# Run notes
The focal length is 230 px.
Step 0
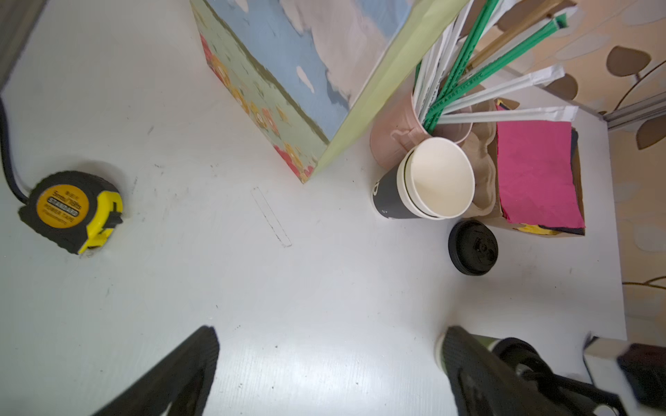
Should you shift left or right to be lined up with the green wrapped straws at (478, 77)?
Relative to the gripper, the green wrapped straws at (478, 77) are on the right.
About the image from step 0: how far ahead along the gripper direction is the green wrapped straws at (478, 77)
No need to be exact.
In the gripper's forward direction, the gap from the tips to the green wrapped straws at (478, 77) measures 237 mm.
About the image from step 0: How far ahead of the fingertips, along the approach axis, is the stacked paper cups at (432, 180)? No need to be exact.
For the fingertips to be even with the stacked paper cups at (432, 180), the arm must advance 189 mm.
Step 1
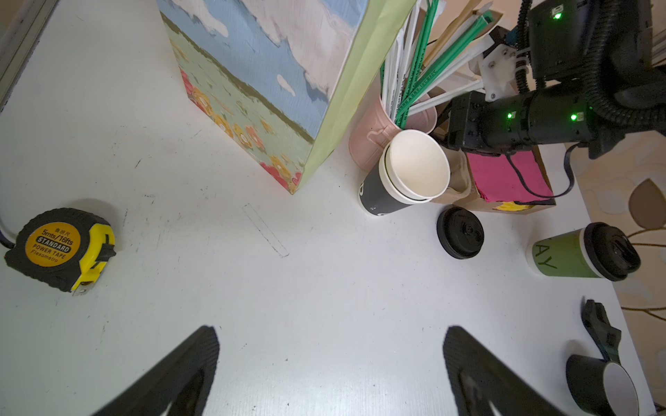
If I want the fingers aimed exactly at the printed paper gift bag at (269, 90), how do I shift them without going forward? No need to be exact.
For a straight-on approach to the printed paper gift bag at (269, 90), shift the end effector 56 mm to the left and 82 mm up.
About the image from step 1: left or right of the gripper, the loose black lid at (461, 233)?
Measured against the claw, the loose black lid at (461, 233) lies right.
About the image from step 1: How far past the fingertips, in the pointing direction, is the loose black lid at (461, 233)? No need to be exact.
Ignoring sideways offset, the loose black lid at (461, 233) is ahead of the fingertips along the gripper's axis by 280 mm.
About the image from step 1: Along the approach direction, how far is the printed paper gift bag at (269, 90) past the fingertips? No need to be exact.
The remaining forward travel before the fingers are even with the printed paper gift bag at (269, 90) is 181 mm.
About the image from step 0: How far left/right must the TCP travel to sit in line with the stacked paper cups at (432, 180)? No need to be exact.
The lateral shift required before the jaws line up with the stacked paper cups at (432, 180) is 118 mm to the right.
